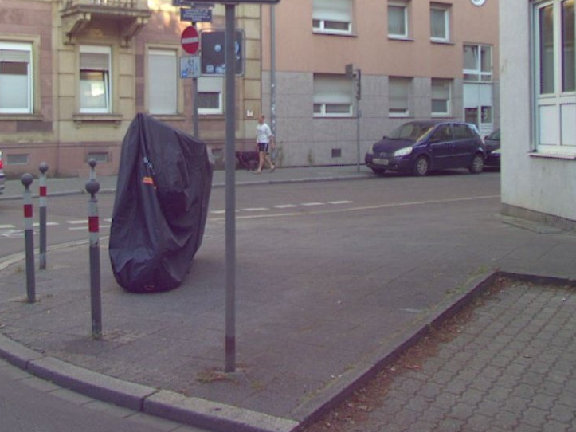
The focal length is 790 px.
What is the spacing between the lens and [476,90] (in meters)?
31.3

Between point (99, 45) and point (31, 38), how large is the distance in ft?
6.32

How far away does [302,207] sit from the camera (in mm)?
15311

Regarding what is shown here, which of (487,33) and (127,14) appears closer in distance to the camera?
(127,14)

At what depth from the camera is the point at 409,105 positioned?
29181mm

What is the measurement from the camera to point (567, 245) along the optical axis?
9.25 metres

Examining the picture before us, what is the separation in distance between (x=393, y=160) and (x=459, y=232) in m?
13.3

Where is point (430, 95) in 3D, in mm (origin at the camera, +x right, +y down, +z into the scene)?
(5134, -4306, 29682)

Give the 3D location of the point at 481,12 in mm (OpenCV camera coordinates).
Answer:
(7386, -7624, 31206)

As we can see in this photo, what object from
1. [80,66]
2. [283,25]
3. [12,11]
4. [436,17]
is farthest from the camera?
[436,17]

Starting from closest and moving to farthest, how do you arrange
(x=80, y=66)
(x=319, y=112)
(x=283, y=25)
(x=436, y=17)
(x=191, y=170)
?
(x=191, y=170), (x=80, y=66), (x=283, y=25), (x=319, y=112), (x=436, y=17)

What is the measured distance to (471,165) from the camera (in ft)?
82.9

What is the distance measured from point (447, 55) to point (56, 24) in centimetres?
1567

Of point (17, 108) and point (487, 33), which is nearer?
point (17, 108)

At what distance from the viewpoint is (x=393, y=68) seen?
28.2 m

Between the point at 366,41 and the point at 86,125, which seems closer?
the point at 86,125

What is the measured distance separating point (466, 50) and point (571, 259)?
25.9 metres

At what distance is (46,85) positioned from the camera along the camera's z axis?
65.5ft

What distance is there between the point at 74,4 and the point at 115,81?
2.60 metres

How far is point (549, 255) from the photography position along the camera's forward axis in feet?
28.1

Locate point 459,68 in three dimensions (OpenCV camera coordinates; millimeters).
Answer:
(6332, -5379, 30476)

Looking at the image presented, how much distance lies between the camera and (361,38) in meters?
27.1

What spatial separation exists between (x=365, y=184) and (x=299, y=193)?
13.0 ft
